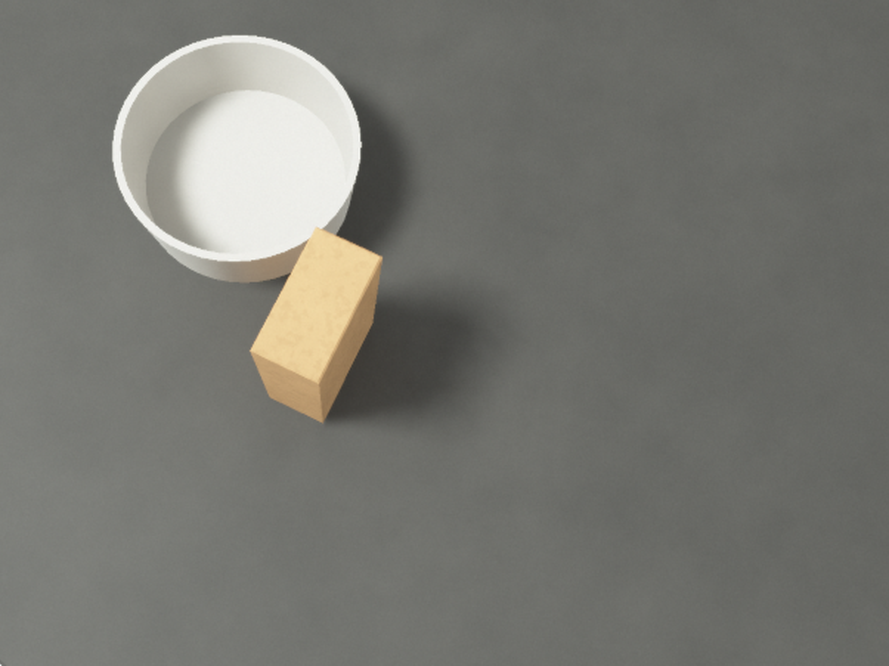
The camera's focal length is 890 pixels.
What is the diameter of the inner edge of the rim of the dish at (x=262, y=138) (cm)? 10.2
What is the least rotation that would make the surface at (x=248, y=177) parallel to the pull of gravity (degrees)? 90
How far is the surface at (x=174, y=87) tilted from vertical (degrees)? 5
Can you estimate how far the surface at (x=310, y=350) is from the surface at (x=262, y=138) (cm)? 16.1
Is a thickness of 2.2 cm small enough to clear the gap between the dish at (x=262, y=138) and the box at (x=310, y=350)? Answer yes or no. No
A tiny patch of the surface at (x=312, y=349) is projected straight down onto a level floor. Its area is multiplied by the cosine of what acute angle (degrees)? 0
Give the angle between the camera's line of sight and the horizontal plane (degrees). 74
